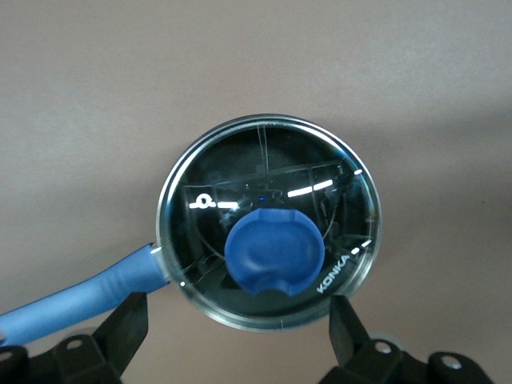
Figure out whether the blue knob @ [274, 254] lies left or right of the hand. right
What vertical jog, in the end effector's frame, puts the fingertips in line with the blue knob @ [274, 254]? 0.9 inches up
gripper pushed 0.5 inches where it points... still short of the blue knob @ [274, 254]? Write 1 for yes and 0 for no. 1
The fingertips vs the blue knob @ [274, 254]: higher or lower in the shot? lower
